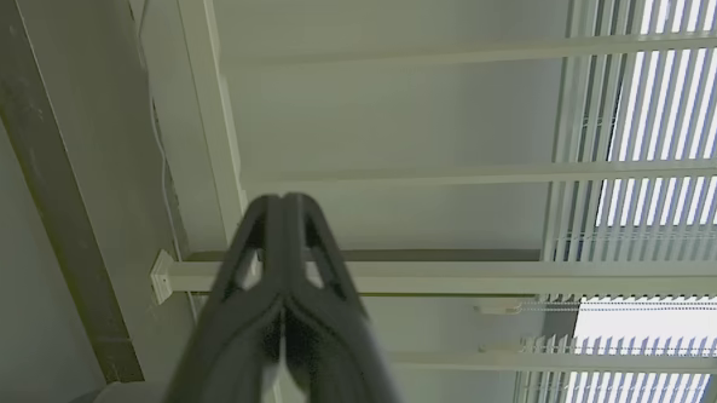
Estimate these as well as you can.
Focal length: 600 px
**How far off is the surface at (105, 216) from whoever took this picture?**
around 798 mm

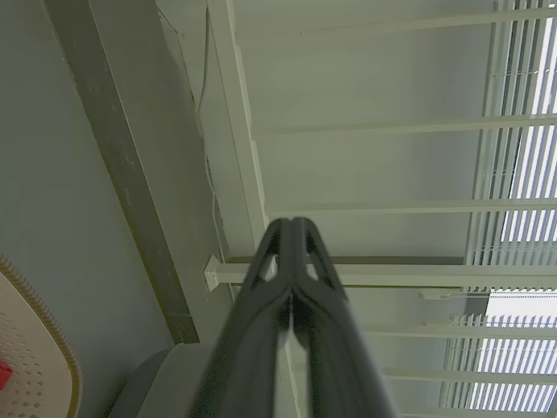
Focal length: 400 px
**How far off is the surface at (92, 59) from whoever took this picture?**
around 622 mm

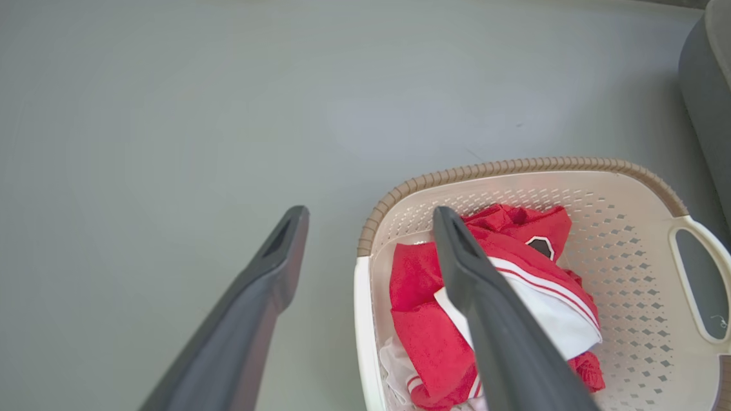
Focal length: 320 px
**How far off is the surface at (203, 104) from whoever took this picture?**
around 372 mm

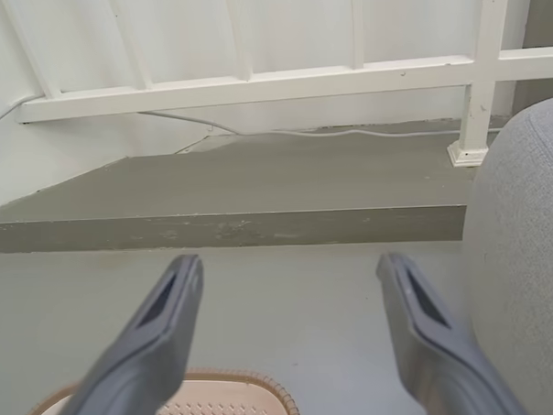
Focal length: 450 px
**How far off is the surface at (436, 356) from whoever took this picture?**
around 79 mm

